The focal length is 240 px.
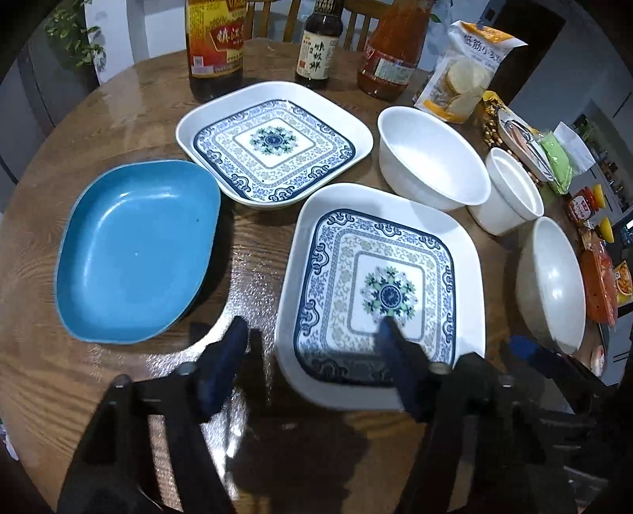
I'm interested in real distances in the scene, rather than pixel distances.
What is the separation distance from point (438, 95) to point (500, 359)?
331mm

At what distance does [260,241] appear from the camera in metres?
0.159

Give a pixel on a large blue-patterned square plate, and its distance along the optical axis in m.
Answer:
[384,285], 0.161 m

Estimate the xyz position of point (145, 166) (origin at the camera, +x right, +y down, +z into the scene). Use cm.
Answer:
(-12.7, -6.8, 13.7)

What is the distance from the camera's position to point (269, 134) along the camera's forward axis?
0.651 ft

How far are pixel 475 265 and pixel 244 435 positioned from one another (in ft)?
0.671

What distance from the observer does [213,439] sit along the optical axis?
103 millimetres

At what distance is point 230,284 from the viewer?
0.472ft

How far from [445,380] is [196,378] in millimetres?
87

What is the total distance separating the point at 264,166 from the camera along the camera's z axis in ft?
0.597

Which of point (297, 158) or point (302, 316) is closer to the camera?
point (302, 316)

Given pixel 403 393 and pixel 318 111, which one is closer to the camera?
pixel 403 393

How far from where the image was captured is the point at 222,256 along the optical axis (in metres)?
0.150

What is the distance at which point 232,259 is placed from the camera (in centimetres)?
15.0

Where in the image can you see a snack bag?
[467,71]

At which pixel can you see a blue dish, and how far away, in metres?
(135, 253), 0.134 metres

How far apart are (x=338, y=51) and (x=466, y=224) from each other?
1.328ft

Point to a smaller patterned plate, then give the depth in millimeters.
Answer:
[273, 142], 195 millimeters

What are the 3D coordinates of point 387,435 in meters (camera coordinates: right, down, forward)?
(0.046, 0.116, 0.123)

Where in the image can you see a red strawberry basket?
(599, 285)

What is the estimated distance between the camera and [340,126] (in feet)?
0.710

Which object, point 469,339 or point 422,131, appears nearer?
point 469,339
